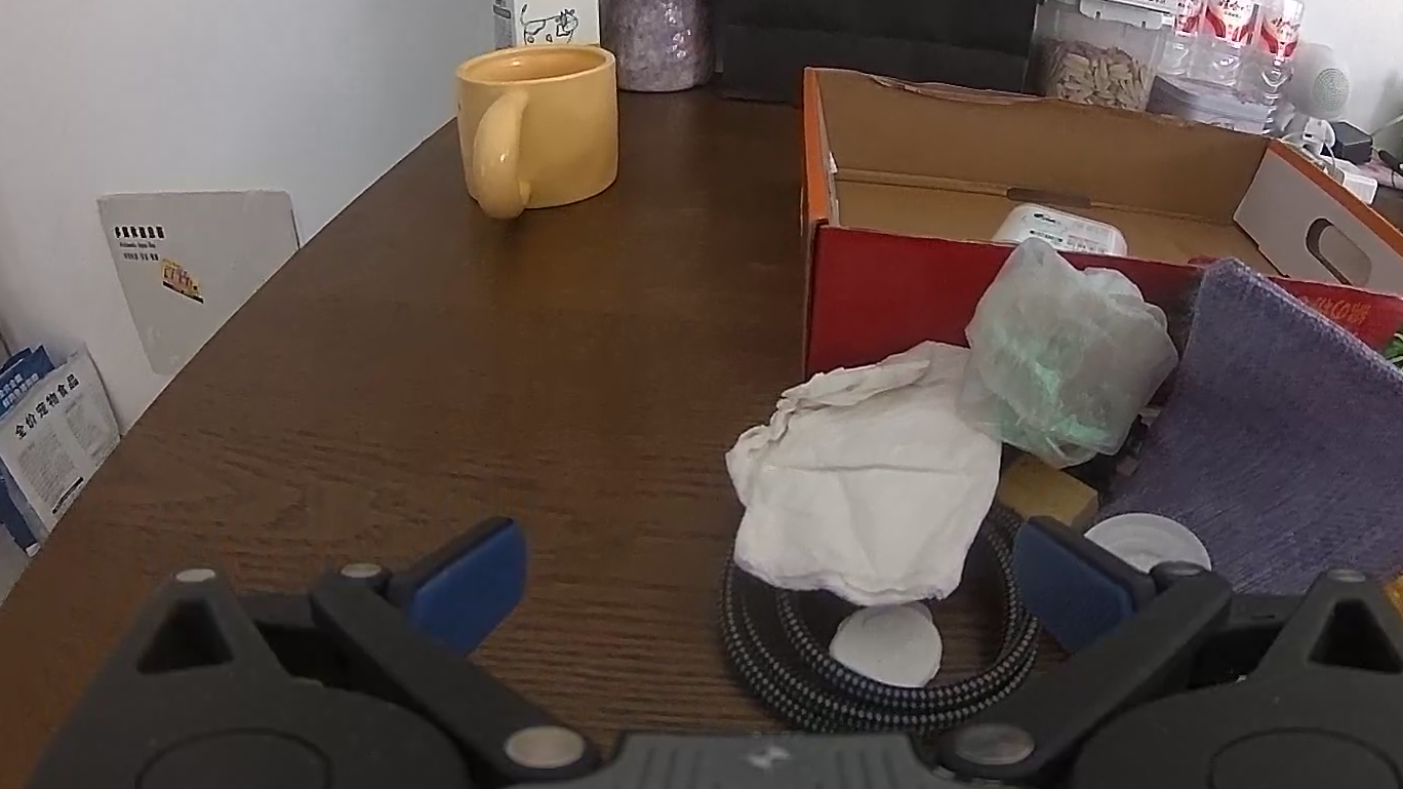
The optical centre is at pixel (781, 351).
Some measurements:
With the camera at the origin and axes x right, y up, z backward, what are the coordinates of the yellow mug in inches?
(-5.0, 4.7, -15.1)

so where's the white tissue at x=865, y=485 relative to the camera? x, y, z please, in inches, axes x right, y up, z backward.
(1.0, -1.6, -8.2)

